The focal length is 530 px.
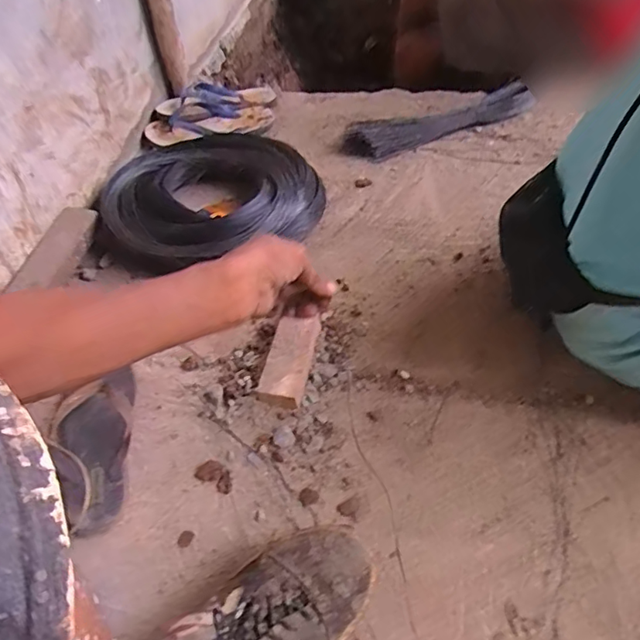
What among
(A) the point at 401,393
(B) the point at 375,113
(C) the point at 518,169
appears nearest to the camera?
(A) the point at 401,393

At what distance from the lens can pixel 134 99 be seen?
93.0 cm

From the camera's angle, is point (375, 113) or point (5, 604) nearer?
point (5, 604)

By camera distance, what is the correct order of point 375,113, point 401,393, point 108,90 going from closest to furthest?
1. point 401,393
2. point 108,90
3. point 375,113

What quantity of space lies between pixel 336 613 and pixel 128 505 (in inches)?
10.94

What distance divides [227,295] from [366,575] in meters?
0.293

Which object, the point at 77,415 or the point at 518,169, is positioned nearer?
the point at 77,415

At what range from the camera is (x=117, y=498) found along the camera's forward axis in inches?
23.54

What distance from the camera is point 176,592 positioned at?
1.815 ft

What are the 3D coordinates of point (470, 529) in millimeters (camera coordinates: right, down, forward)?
(164, 229, 576)

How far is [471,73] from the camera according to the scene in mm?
1282

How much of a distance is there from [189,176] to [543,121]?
68.8cm

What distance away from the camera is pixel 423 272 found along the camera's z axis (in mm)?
815

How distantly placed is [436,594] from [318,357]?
12.43 inches

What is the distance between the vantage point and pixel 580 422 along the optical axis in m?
0.642

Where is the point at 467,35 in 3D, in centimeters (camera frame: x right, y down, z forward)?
(33.8, -65.4, 120.9)

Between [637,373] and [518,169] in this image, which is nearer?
[637,373]

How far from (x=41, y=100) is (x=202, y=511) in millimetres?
608

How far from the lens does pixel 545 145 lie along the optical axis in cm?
99.5

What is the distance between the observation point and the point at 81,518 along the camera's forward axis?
584mm

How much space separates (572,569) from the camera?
0.544m

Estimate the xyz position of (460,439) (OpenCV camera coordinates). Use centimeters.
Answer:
(17.1, 14.7, 64.4)

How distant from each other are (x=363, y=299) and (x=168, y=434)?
336 millimetres
